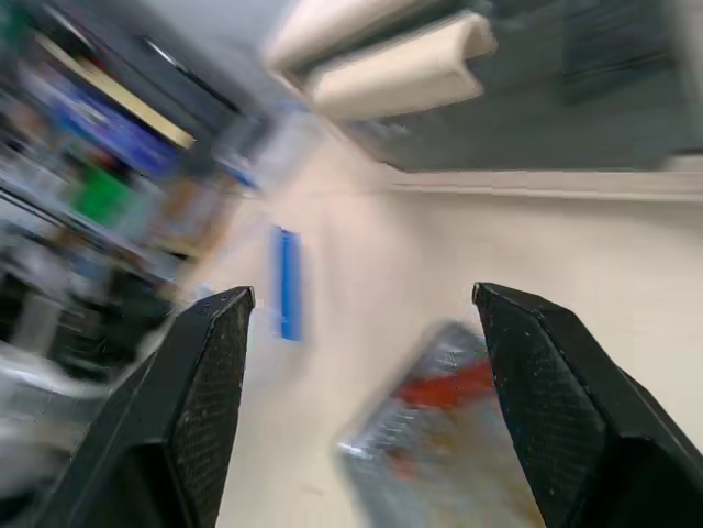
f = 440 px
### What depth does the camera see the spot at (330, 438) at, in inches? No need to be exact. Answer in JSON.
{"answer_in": 14}

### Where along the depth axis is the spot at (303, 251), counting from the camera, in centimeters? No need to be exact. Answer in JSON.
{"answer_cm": 54}

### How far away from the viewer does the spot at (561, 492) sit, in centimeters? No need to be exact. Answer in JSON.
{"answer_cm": 7}

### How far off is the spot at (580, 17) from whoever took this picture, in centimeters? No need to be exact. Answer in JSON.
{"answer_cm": 18}

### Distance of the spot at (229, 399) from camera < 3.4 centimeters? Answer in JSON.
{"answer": false}

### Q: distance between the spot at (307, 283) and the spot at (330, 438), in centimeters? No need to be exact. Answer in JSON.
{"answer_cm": 20}

